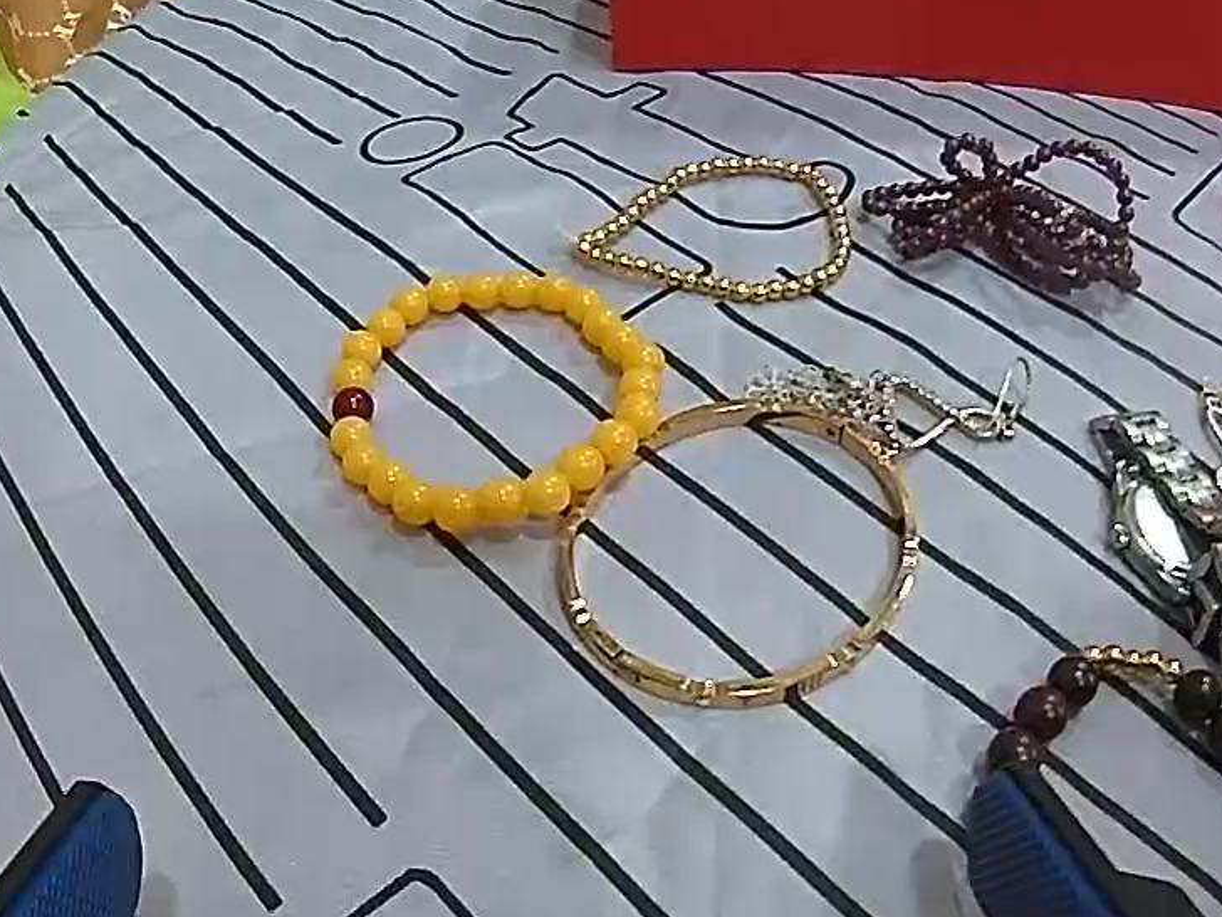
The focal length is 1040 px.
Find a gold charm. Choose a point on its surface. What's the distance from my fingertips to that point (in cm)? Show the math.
Where the fingertips would meet: at (542, 749), depth ≈ 13.1 cm
Gold charm: at (595, 241), depth ≈ 21.5 cm
Ahead = object depth - fingertip depth = 21.5 - 13.1 = 8.4 cm
Right of the fingertips ≈ 1.1 cm
Down from the fingertips ≈ -8.6 cm
Straight-line distance = √(ahead² + right² + down²) = √(8.4² + 1.1² + (-8.6)²) = 12.1 cm
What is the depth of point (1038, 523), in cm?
16.0
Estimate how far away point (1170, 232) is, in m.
0.21
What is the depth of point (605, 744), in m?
0.14
